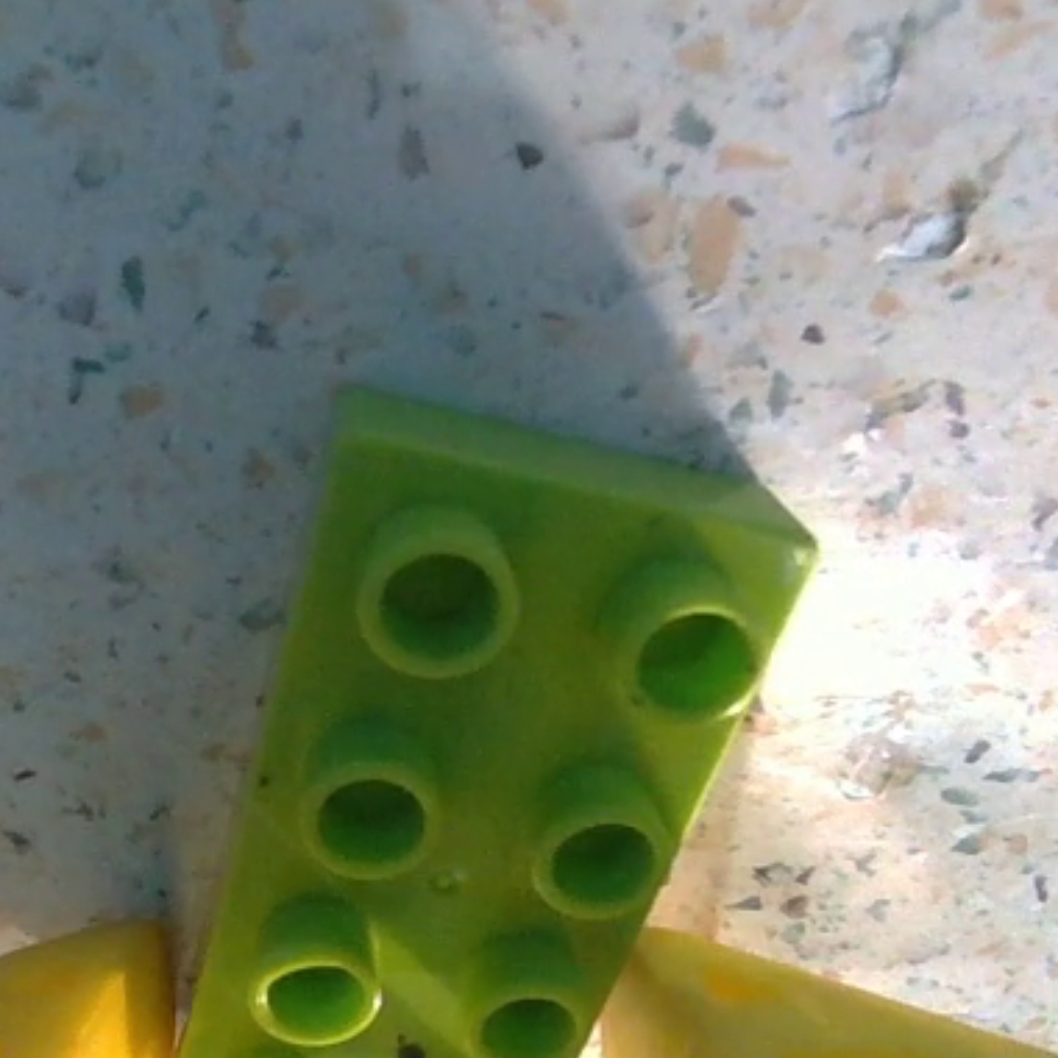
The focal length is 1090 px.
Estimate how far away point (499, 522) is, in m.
0.067
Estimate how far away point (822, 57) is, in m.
0.064
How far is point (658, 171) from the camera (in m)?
0.067
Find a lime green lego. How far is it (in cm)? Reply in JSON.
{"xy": [533, 622], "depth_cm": 7.0}
